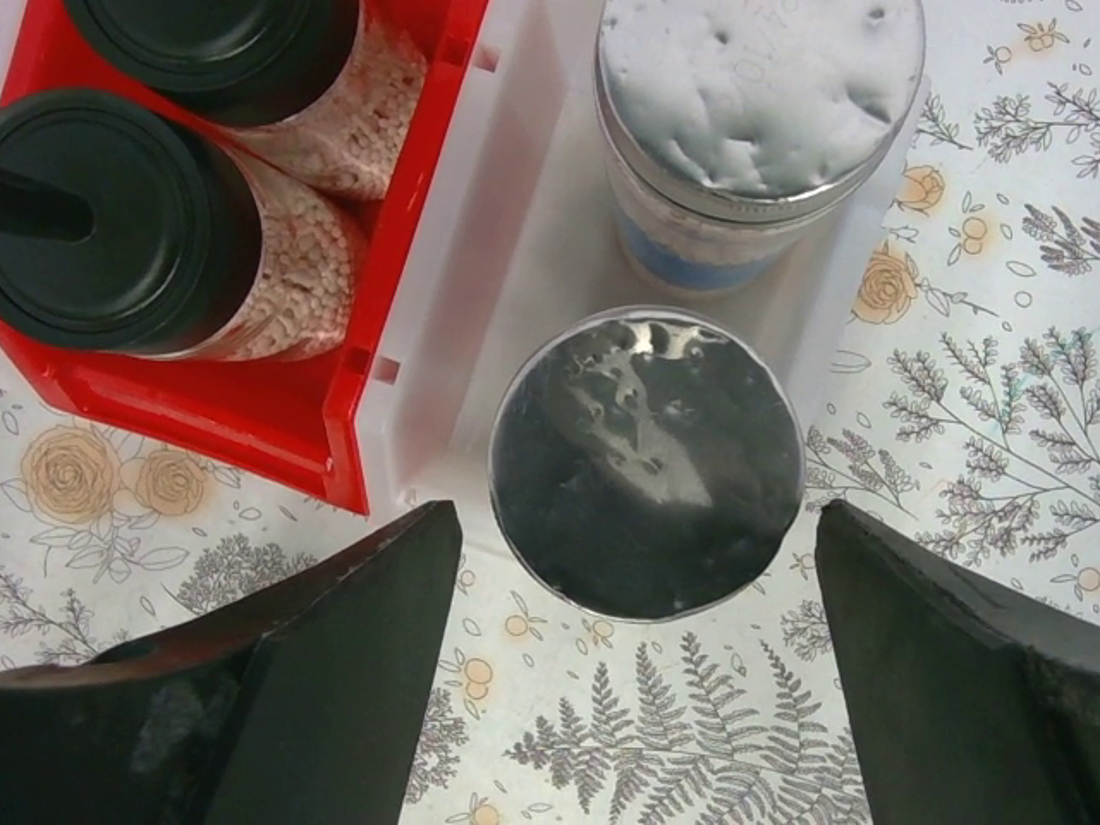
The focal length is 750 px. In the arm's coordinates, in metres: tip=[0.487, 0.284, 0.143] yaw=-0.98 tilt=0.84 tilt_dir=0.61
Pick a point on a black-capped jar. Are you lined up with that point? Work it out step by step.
Black-capped jar: at (299, 73)
Going straight down, the gripper lands at: (633, 512)
Offset right in the picture ≈ -0.083 m
Offset up in the picture ≈ 0.103 m
Picture right, in the arm's axes = (cos(yaw), sin(yaw)) = (cos(-0.98), sin(-0.98)) = (0.557, -0.830)
Picture up, in the arm's axes = (-sin(yaw), cos(yaw)) = (0.830, 0.557)
Move = offset right · picture right + offset up · picture up = -0.083 · (0.557, -0.830) + 0.103 · (0.830, 0.557) = (0.039, 0.126) m
New position = tip + move = (0.487, 0.284) + (0.039, 0.126) = (0.526, 0.410) m
Length of the move = √(0.039² + 0.126²) = 0.132 m
Lined up (within 0.02 m)? 0.132 ≥ 0.02, so no
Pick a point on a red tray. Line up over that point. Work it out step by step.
Red tray: at (258, 416)
Going straight down, the gripper lands at: (633, 512)
Offset right in the picture ≈ -0.129 m
Offset up in the picture ≈ 0.016 m
Picture right, in the arm's axes = (cos(yaw), sin(yaw)) = (cos(-0.98), sin(-0.98)) = (0.557, -0.830)
Picture up, in the arm's axes = (-sin(yaw), cos(yaw)) = (0.830, 0.557)
Move = offset right · picture right + offset up · picture up = -0.129 · (0.557, -0.830) + 0.016 · (0.830, 0.557) = (-0.059, 0.116) m
New position = tip + move = (0.487, 0.284) + (-0.059, 0.116) = (0.428, 0.400) m
Length of the move = √((-0.059)² + 0.116²) = 0.130 m
Lined up before moving (within 0.02 m)? 0.130 ≥ 0.02, so no
